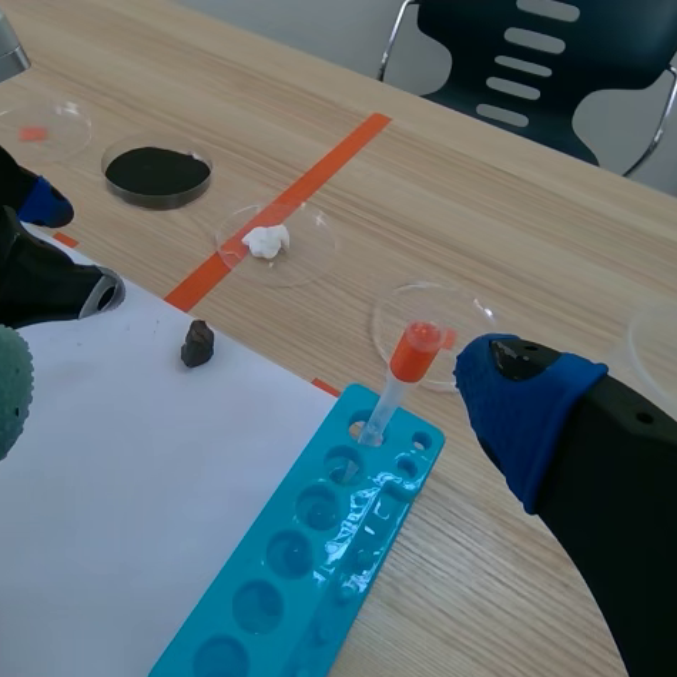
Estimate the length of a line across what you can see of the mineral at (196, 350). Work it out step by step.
Physical size: about 2.8 cm
Endpoints: (190, 368), (206, 325)
Size in the image = sqrt((206 - 190)^2 + (368 - 325)^2) = 46 px
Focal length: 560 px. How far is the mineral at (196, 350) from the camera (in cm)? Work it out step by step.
Distance from the camera = focal length * physical size / size in the image = 560 * 2.8 / 46 = 34.1 cm
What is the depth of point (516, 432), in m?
0.098
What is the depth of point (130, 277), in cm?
38.9
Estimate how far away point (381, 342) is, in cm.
37.8
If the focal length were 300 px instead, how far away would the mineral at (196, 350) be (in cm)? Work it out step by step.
Distance from the camera = focal length * physical size / size in the image = 300 * 2.8 / 46 = 18.3 cm
